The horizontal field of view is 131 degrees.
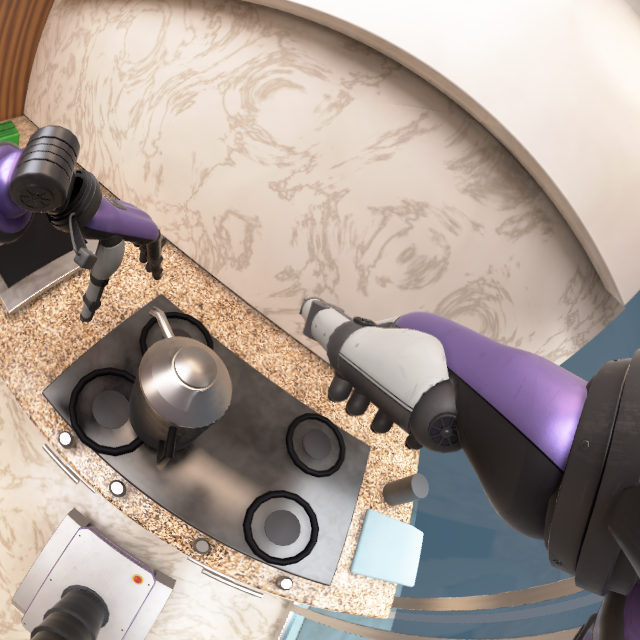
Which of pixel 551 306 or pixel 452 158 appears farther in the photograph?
pixel 551 306

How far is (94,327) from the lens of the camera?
612 millimetres

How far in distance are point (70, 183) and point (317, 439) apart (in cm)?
84.0

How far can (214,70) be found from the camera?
1.852 ft

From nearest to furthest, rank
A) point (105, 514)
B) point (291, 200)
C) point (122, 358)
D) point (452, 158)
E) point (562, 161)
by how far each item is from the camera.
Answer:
point (562, 161), point (452, 158), point (122, 358), point (291, 200), point (105, 514)

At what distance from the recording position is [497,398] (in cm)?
8.5

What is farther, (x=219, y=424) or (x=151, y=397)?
(x=219, y=424)

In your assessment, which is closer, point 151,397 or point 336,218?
point 151,397

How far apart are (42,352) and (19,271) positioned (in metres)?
0.324

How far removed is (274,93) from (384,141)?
0.332m

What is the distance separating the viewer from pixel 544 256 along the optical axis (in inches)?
23.14

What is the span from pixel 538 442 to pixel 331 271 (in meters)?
0.791

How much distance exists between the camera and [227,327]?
0.900m

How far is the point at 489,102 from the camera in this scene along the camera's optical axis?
1.234 feet

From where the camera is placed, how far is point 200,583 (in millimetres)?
858

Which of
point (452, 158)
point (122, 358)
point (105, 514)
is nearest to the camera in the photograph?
point (452, 158)

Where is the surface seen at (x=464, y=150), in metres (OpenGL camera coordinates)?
(0.353, 0.414, -0.533)

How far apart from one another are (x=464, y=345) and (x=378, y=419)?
19.1 centimetres

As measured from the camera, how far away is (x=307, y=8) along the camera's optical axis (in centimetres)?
35.2

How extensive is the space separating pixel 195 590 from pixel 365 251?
5.564 ft

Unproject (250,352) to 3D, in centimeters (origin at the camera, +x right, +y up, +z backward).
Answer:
(-22.7, -10.6, -89.1)

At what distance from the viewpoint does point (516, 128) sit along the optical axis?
1.259ft

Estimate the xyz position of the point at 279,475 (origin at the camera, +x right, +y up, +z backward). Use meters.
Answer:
(-0.108, -0.415, -0.664)
